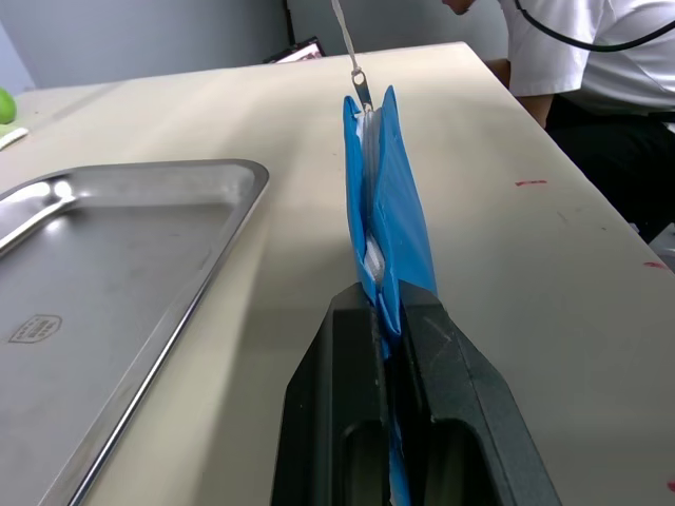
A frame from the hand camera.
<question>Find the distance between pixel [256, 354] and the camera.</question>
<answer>Somewhere near 0.180 m.</answer>
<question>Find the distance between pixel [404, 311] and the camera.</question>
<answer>Somewhere near 0.075 m.</answer>
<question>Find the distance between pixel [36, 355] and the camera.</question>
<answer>Somewhere near 0.200 m.</answer>
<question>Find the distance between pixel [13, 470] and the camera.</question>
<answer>Somewhere near 0.151 m.</answer>
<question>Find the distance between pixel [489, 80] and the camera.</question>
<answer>Somewhere near 0.466 m.</answer>
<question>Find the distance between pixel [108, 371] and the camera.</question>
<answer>Somewhere near 0.184 m.</answer>
